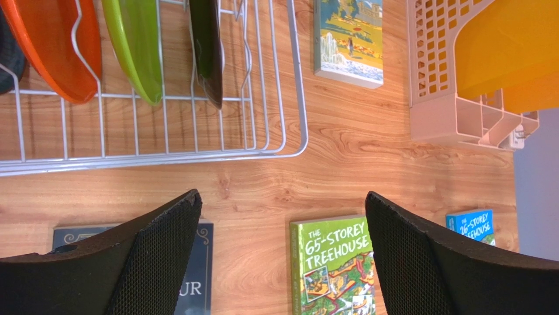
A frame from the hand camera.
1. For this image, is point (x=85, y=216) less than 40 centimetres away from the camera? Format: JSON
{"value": true}
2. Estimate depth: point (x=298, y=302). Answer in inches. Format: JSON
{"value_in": 14.7}
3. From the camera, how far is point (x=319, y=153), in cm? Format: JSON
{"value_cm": 43.1}
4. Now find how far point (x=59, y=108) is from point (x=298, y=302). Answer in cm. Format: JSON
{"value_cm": 35.3}
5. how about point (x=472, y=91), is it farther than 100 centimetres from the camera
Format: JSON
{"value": false}
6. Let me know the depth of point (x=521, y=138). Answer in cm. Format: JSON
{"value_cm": 63.0}
